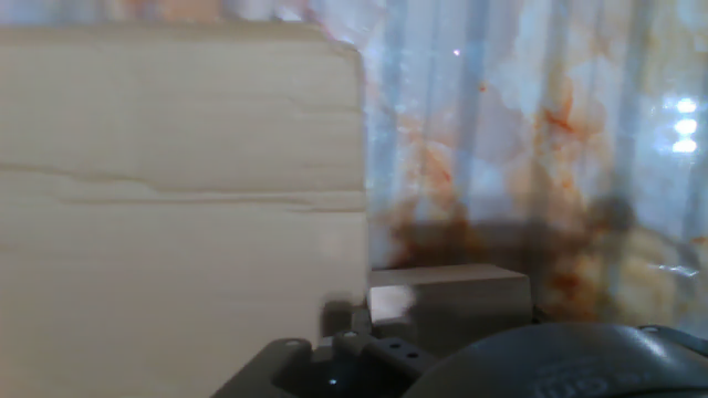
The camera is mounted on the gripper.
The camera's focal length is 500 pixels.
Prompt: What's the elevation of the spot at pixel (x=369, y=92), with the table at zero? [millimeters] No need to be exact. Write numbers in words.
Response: zero millimetres

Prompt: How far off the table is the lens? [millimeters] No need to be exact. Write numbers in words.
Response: two hundred eighty-five millimetres

